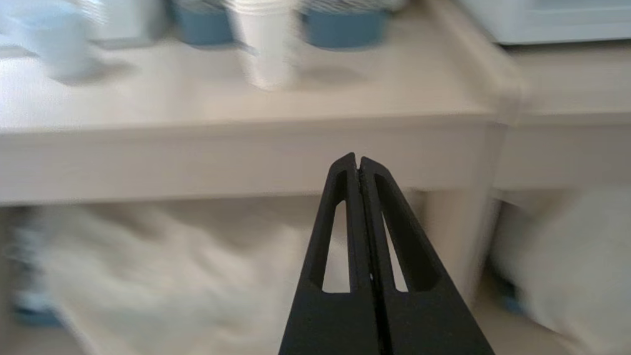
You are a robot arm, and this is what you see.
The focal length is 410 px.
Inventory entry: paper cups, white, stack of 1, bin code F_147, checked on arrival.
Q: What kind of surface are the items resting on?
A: A pale tabletop or counter
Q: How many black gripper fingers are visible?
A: Two
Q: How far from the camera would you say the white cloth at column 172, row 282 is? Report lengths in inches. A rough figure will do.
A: It's 28 inches away.
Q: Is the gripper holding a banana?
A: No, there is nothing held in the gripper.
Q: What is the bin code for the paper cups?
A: F_147
